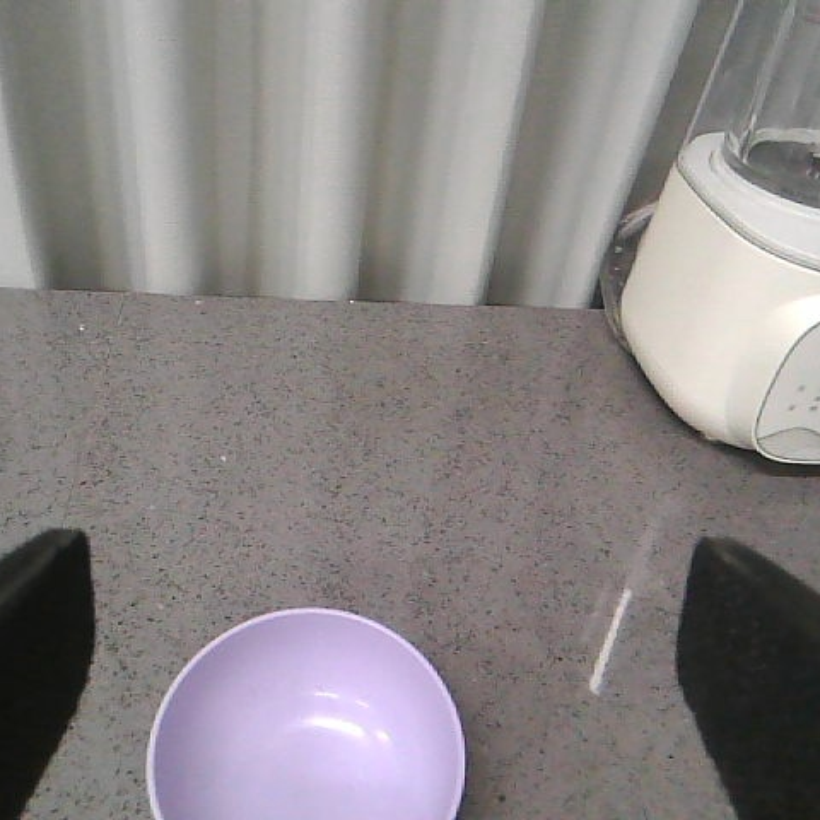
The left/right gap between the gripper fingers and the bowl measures 4 centimetres left.
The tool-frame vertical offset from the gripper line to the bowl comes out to 23 centimetres down.
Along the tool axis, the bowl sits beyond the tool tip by 23 centimetres.
